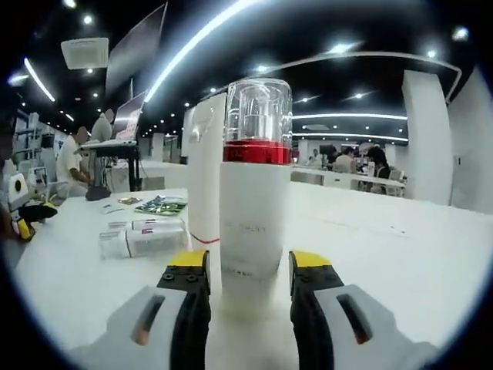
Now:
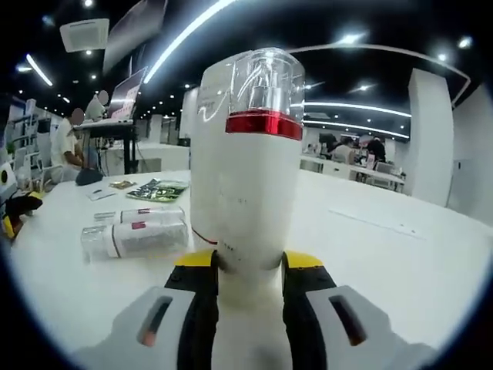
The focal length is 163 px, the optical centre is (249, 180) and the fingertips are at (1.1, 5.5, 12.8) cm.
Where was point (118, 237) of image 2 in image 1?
[131, 240]
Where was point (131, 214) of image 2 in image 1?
[140, 223]
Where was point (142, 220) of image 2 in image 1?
[150, 227]
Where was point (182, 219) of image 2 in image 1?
[182, 227]
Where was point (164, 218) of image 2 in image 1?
[168, 226]
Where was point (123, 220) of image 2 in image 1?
[134, 227]
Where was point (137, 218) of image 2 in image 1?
[146, 226]
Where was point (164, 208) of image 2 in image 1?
[168, 219]
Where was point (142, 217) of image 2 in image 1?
[150, 225]
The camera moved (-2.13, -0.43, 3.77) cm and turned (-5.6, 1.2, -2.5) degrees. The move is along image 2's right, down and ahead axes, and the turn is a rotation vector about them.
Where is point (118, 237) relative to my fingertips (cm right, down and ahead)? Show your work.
Match in image 1: (131, 240)
Lens distortion: large, but it has little effect on this depth
With the camera's turn undone = (131, 240) rotated by (5.6, -1.2, 2.5) degrees = (127, 218)
Disparity in y = 218 - 237 = -19 px
Pixels from centre = 218 - 180 = 38 px
Depth = (focal length * move down - pixels from centre * move ahead) / disparity = (163 * (-0.43) - 38 * 3.77) / (-19) = (-70.09 - 143.26) / (-19) = -213.35 / (-19) = 11.2 cm
Right of the camera ≈ -12.7 cm
Down from the camera ≈ 5.4 cm
From the fingertips = (right, down, depth) - fingertips = (-12.7, 5.4, 11.2) - (1.1, 5.5, 12.8) = (-13.8, -0.1, -1.6) cm
Between the fingers? no
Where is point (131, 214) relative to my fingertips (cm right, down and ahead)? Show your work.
Match in image 1: (140, 223)
Lens distortion: too large to triangulate
Depth ≈ 14.8 cm
Right of the camera ≈ -13.6 cm
Down from the camera ≈ 3.9 cm
From the fingertips = (right, down, depth) - fingertips = (-13.6, 3.9, 14.8) - (1.1, 5.5, 12.8) = (-14.7, -1.6, 2.0) cm
Between the fingers? no
